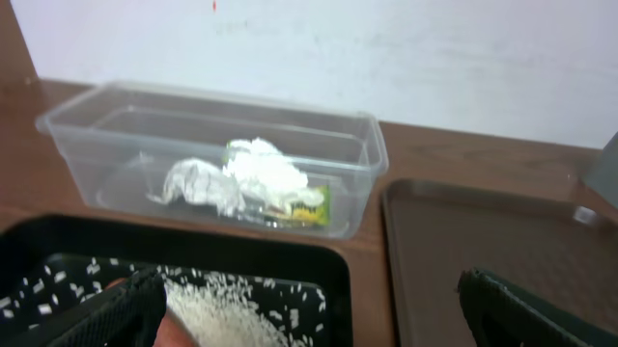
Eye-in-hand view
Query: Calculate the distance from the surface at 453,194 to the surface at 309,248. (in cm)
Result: 25.1
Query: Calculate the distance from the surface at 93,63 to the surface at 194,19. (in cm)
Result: 22.7
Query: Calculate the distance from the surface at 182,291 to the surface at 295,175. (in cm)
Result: 13.7
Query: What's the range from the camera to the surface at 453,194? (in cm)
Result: 42.2
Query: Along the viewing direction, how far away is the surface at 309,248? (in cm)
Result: 26.6
